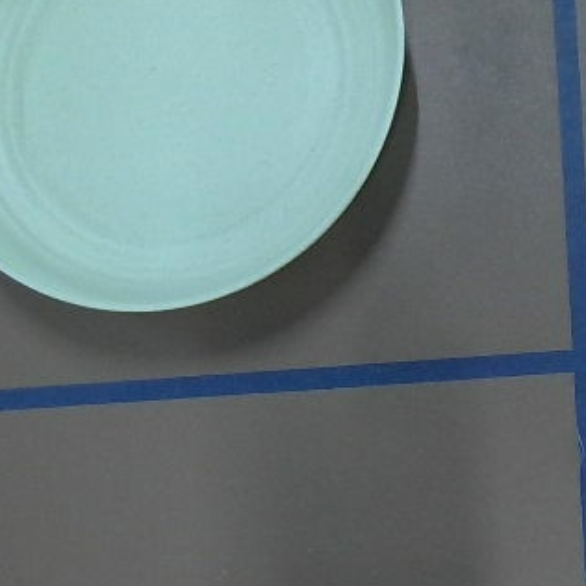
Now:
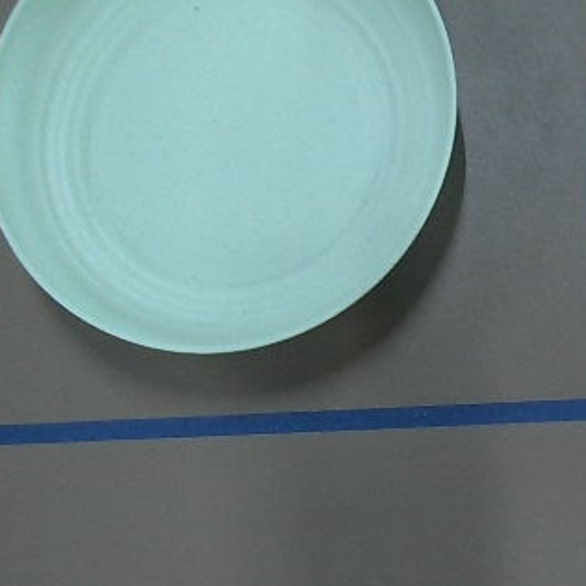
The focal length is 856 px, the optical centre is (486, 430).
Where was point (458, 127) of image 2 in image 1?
[408, 66]
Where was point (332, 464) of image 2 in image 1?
[285, 426]
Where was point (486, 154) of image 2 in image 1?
[439, 97]
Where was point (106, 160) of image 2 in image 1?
[40, 112]
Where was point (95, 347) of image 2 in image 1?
[35, 310]
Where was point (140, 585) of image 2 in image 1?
[88, 556]
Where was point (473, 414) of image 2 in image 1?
[430, 370]
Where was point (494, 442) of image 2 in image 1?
[452, 399]
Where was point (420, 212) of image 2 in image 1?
[367, 157]
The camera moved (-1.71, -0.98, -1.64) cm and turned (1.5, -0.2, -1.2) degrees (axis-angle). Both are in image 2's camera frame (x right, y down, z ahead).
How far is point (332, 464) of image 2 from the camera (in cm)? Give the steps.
In image 1: (285, 426)
Lens distortion: small
With the camera's turn undone = (285, 426) rotated by (-1.5, 0.2, 1.2) degrees = (288, 444)
Shift in x = 288 − 332 = -44 px
Pixels from centre = 288 − 486 = -198 px
Depth = (focal length × move right − pixels from centre × move ahead) ÷ shift = (856 × (-1.71) − (-198) × (-1.64)) ÷ (-44) = (-1463.76 − 324.72) ÷ (-44) = -1788.48 ÷ (-44) = 40.6 cm
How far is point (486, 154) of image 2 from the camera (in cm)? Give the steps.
In image 1: (439, 97)
Lens distortion: small
With the camera's turn undone = (439, 97) rotated by (-1.5, 0.2, 1.2) degrees = (449, 122)
Shift in x = 449 − 486 = -37 px
Pixels from centre = 449 − 486 = -37 px
Depth = (focal length × move right − pixels from centre × move ahead) ÷ shift = (856 × (-1.71) − (-37) × (-1.64)) ÷ (-37) = (-1463.76 − 60.68) ÷ (-37) = -1524.44 ÷ (-37) = 41.2 cm
